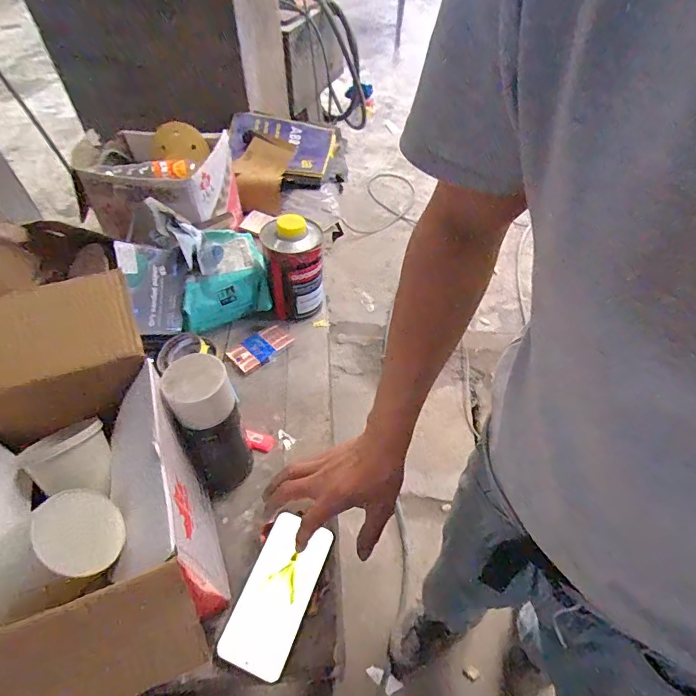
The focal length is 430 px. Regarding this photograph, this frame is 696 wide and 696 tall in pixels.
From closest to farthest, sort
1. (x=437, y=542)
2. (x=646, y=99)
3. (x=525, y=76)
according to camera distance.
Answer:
(x=646, y=99) → (x=525, y=76) → (x=437, y=542)

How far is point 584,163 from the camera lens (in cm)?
19.7

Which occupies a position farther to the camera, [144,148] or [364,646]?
[364,646]

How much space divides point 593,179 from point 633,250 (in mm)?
37

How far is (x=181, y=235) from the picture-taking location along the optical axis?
0.674 metres

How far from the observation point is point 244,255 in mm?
712

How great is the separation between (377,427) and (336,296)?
135.0 centimetres

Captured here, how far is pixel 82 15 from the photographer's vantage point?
774 mm

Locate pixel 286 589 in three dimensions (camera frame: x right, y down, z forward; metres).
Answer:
(-0.067, 0.265, 0.470)

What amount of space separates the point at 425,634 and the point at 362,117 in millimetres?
2151

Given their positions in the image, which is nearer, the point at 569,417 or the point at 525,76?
the point at 525,76

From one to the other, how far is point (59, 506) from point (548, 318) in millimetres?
401

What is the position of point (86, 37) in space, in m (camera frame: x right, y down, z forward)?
(-0.541, -0.642, 0.883)

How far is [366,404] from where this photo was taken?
157.2 centimetres

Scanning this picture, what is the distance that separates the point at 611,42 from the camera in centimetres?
17.1

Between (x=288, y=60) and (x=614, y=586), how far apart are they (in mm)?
1745

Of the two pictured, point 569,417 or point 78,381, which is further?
point 78,381

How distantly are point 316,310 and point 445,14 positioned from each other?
532mm

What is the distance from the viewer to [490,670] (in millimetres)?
1044

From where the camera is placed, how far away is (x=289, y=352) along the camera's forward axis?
0.704 metres

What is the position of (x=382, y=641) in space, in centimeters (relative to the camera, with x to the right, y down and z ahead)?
(9.0, 76.1, 110.8)

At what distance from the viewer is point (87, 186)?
720 mm

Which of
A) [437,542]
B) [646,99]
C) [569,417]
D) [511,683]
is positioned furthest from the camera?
[437,542]
